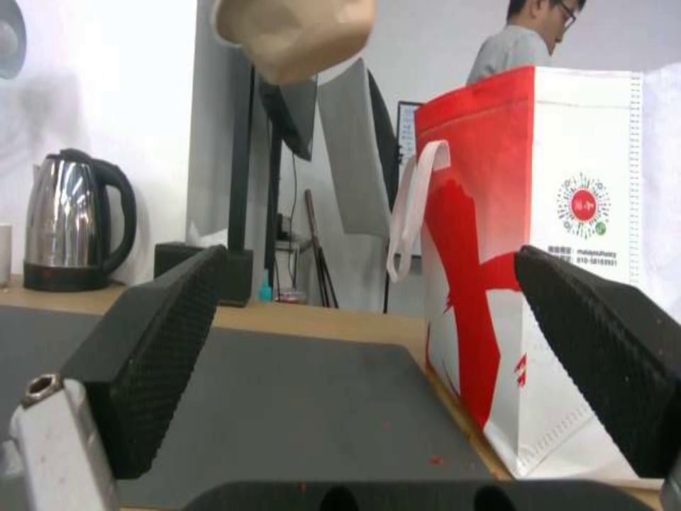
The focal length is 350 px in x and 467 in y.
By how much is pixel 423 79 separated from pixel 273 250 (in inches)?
80.42

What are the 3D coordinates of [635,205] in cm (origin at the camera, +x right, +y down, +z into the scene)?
(26.0, -3.6, 30.2)

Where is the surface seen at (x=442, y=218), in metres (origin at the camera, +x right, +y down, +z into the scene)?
(0.112, -0.034, 0.388)

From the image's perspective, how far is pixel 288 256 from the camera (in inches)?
77.92

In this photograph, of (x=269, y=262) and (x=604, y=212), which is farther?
(x=269, y=262)

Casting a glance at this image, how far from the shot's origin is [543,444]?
0.311 m

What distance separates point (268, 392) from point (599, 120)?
407 mm

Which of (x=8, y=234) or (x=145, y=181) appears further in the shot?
(x=145, y=181)

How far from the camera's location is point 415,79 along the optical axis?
295.5 centimetres

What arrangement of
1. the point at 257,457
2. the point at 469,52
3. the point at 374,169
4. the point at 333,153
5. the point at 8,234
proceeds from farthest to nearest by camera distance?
the point at 469,52, the point at 333,153, the point at 374,169, the point at 8,234, the point at 257,457

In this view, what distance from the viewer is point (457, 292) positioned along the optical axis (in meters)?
0.373

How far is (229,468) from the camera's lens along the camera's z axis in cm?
28.2

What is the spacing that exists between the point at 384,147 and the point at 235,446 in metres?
1.785

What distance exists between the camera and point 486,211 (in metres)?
0.338

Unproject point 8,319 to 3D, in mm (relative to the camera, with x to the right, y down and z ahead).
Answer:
(-538, 73, 541)

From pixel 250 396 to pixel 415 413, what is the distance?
7.82 inches

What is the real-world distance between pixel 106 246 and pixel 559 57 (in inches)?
127.99

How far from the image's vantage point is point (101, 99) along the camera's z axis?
0.856m

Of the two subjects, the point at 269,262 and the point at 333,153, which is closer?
the point at 269,262

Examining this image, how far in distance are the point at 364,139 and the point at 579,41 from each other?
2.223 metres

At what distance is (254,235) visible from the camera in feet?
4.529

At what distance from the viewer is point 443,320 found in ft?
1.340

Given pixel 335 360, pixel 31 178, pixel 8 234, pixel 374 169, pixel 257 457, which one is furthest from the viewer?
pixel 374 169
